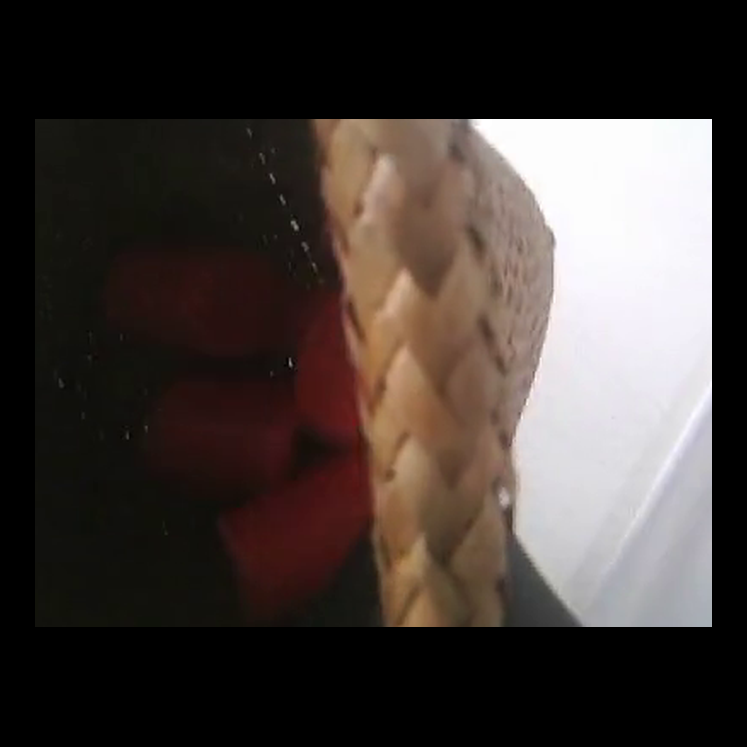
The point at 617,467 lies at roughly thirty-eight centimetres from the camera.
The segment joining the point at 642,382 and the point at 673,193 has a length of twelve centimetres.
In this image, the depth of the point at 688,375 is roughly forty centimetres.
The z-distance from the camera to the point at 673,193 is forty-six centimetres.
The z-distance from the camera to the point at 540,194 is forty-eight centimetres.
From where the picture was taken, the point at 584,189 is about forty-seven centimetres away.
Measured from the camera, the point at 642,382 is forty centimetres away.
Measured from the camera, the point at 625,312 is forty-two centimetres away.
